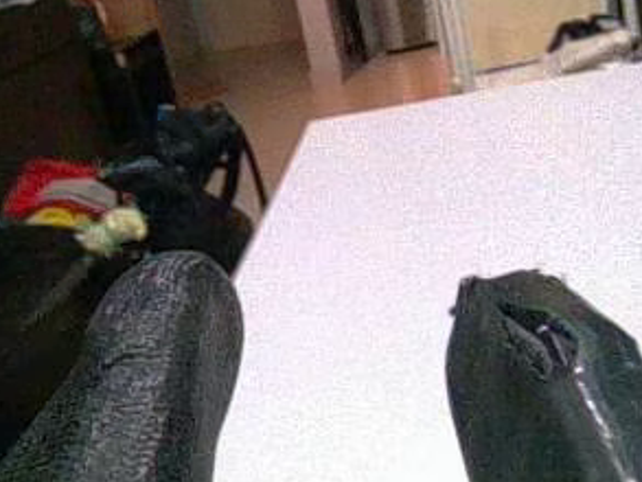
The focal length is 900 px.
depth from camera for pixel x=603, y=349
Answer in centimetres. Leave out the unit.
7.1

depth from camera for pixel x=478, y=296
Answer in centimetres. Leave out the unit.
8.5

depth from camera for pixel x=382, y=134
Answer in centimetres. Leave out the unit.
86.8

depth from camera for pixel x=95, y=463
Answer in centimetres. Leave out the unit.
6.2

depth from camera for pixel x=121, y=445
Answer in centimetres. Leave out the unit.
6.4

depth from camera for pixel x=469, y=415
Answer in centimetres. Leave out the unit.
9.1

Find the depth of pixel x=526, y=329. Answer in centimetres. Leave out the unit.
7.7

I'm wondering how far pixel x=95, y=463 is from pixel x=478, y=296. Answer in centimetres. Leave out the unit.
3.9

